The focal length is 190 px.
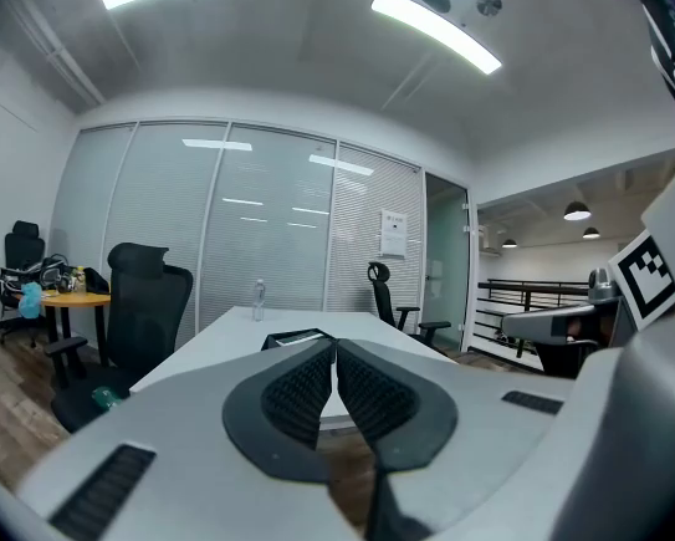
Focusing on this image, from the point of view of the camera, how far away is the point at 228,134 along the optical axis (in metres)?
1.333

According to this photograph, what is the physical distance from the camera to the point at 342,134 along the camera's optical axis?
1.682 meters

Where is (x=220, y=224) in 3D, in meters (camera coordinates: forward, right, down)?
(1.379, -0.978, -0.371)

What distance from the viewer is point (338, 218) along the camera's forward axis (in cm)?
169.0

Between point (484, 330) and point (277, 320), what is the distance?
3113 millimetres

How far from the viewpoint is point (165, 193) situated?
3.928 feet

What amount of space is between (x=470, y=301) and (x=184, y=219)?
133.70 inches

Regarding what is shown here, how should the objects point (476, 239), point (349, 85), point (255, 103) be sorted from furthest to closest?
point (476, 239)
point (349, 85)
point (255, 103)

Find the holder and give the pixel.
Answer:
(298, 338)

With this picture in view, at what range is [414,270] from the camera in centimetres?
196.8

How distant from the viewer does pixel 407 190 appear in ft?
6.311

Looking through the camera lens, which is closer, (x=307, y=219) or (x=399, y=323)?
(x=307, y=219)

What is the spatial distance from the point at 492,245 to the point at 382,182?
2630mm

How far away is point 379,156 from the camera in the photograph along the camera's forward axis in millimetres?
1815

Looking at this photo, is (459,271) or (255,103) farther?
(459,271)

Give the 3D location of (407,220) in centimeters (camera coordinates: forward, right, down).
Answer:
(192.6, 76.1, -53.2)

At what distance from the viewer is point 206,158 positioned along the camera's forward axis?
1.293 meters

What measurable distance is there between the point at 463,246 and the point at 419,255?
3.121 ft
